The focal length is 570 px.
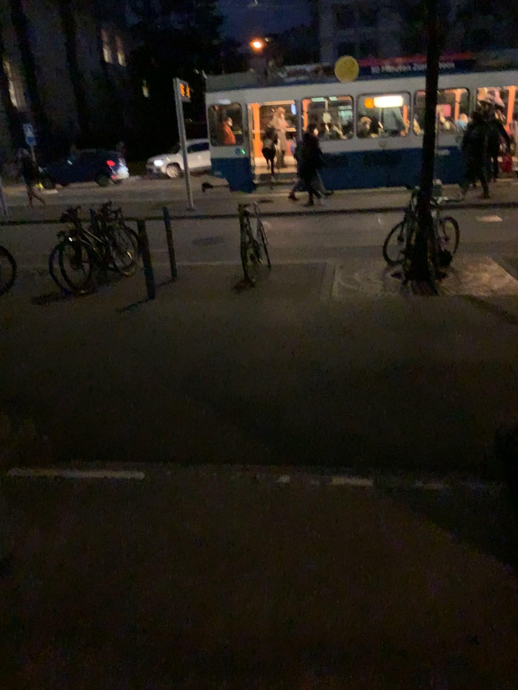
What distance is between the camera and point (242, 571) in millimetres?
2059

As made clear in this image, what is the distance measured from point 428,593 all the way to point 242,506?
85 cm

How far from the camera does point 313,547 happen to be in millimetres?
2158

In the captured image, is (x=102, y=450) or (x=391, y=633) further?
(x=102, y=450)

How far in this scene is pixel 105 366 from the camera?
4.55 m

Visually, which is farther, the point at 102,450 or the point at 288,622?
the point at 102,450

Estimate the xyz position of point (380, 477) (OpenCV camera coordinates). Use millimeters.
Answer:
(585, 667, 2725)

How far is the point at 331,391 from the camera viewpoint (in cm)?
392

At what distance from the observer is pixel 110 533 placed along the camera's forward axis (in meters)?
2.31

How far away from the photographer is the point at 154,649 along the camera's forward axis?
1.76 m

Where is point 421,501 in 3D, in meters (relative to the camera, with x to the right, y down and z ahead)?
(0.68, 0.69, 2.39)

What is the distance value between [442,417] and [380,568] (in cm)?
162

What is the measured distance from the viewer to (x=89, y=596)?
1998mm

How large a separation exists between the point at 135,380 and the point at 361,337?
1954 millimetres

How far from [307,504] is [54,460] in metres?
1.47

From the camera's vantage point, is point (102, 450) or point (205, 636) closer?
point (205, 636)

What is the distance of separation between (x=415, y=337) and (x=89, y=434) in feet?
9.25

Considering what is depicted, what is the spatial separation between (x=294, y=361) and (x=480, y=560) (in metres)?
2.57

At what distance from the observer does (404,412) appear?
3545 mm

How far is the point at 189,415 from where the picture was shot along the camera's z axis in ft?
12.1

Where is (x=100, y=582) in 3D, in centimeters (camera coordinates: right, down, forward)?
(-57, 88, 206)
